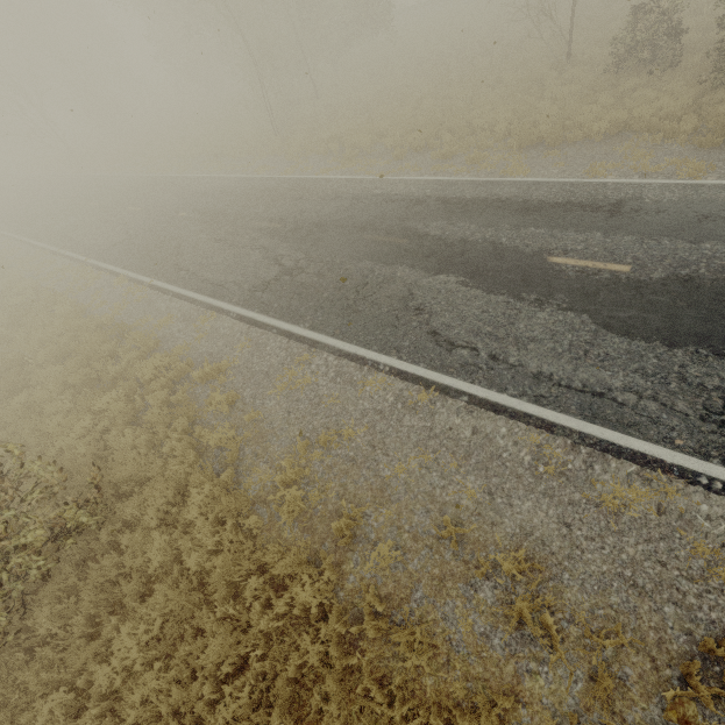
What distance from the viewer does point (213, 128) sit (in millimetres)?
26126

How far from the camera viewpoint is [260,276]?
10786 mm

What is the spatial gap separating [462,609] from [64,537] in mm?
5674

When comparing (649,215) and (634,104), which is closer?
(649,215)

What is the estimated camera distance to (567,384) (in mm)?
5941

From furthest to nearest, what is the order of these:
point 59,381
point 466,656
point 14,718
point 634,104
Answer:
point 634,104, point 59,381, point 14,718, point 466,656

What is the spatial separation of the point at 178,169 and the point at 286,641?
24764mm

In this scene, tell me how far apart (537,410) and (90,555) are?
7892 millimetres

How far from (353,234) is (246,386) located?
17.9 feet

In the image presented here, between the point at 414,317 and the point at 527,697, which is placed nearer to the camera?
the point at 527,697

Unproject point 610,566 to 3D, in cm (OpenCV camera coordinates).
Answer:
(298, 244, 446)

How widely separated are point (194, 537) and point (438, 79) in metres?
22.1

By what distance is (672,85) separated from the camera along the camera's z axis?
11.6m

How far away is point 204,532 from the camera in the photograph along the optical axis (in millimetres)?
6017

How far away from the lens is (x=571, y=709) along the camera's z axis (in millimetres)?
3818

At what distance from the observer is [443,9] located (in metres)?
31.7

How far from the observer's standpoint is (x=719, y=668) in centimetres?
371

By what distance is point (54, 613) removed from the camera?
578 centimetres

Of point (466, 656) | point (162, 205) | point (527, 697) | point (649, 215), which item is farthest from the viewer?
point (162, 205)

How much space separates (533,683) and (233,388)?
702 centimetres

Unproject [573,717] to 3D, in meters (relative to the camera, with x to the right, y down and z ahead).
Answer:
(2.02, 3.39, 3.57)

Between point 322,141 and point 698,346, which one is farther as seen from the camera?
point 322,141
